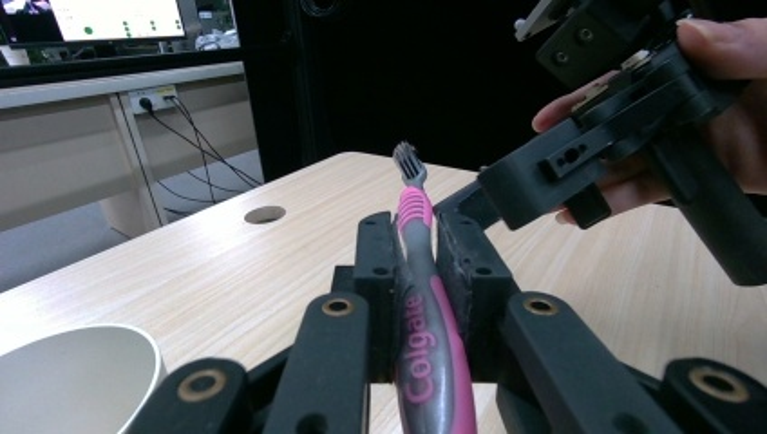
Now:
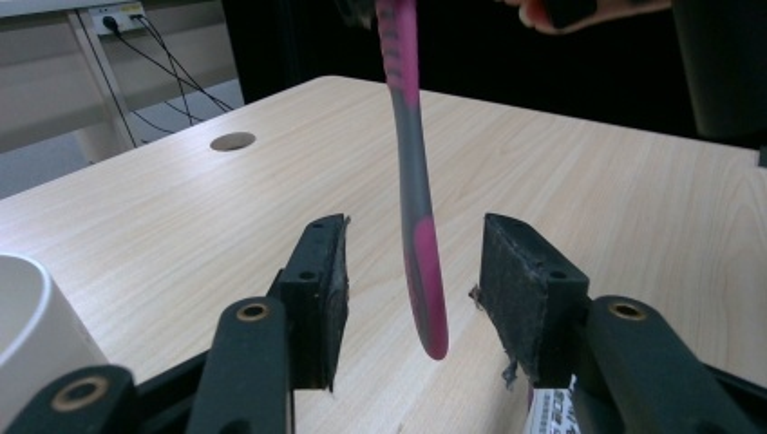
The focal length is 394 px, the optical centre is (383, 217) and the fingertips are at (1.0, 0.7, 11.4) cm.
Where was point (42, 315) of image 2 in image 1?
[157, 376]
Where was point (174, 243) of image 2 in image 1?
[218, 311]
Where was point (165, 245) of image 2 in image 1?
[210, 313]
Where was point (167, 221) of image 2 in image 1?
[210, 290]
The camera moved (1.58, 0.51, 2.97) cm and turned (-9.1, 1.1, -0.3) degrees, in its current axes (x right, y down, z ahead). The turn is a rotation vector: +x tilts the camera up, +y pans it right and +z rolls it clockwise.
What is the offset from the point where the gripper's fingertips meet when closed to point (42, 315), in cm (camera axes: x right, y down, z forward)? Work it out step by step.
In image 1: (157, 376)
Lens distortion: small
With the camera's turn undone = (157, 376) rotated by (9.1, -1.1, 0.3) degrees = (158, 307)
Parallax in x = 158 - 42 = 116 px
Pixels from centre = 158 - 383 = -225 px
Depth = (focal length · move right - pixels from centre · move ahead) / parallax = (394 · 1.58 - (-225) · 2.97) / 116 = (622.52 - (-668.25)) / 116 = 1290.77 / 116 = 11.1 cm
Right of the camera = (x - centre x) · depth / focal length = (42 - 383) · 11.1 / 394 = -9.6 cm
Down from the camera = (y - centre y) · depth / focal length = (315 - 217) · 11.1 / 394 = 2.8 cm
Offset = (right, down, depth) - fingertips = (-9.6, 2.8, 11.1) - (1.0, 0.7, 11.4) = (-10.6, 2.1, -0.3) cm
Is that point where the fingertips would close? no
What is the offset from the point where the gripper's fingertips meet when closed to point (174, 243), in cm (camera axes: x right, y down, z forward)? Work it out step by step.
In image 1: (218, 311)
Lens distortion: small
With the camera's turn undone = (218, 311) rotated by (9.1, -1.1, 0.3) degrees = (213, 246)
Parallax in x = 213 - 174 = 39 px
Pixels from centre = 213 - 383 = -170 px
Depth = (focal length · move right - pixels from centre · move ahead) / parallax = (394 · 1.58 - (-170) · 2.97) / 39 = (622.52 - (-504.9)) / 39 = 1127.42 / 39 = 28.9 cm
Right of the camera = (x - centre x) · depth / focal length = (174 - 383) · 28.9 / 394 = -15.3 cm
Down from the camera = (y - centre y) · depth / focal length = (243 - 217) · 28.9 / 394 = 1.9 cm
Offset = (right, down, depth) - fingertips = (-15.3, 1.9, 28.9) - (1.0, 0.7, 11.4) = (-16.3, 1.2, 17.5) cm
Is that point where the fingertips would close? no
